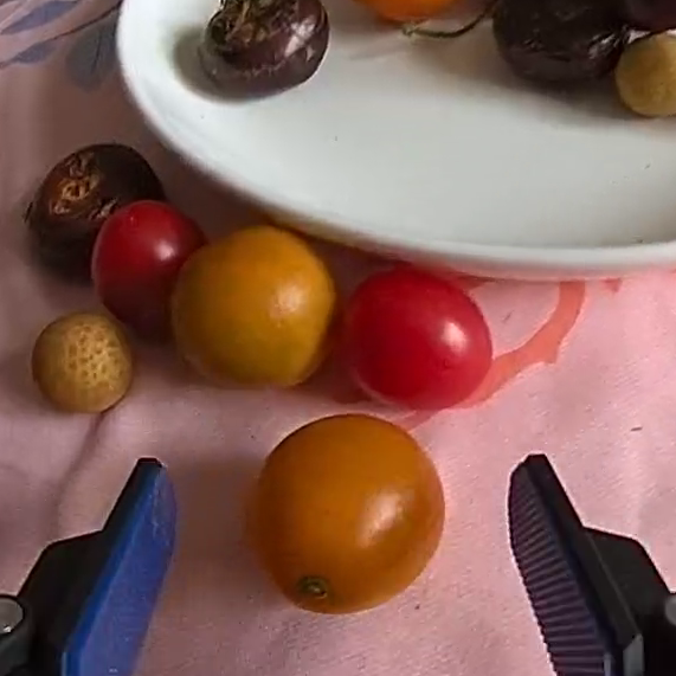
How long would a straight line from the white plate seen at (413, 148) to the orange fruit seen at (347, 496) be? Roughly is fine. About 4 inches.
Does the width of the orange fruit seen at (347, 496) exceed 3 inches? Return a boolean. false
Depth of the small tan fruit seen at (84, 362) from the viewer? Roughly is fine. About 6 inches.
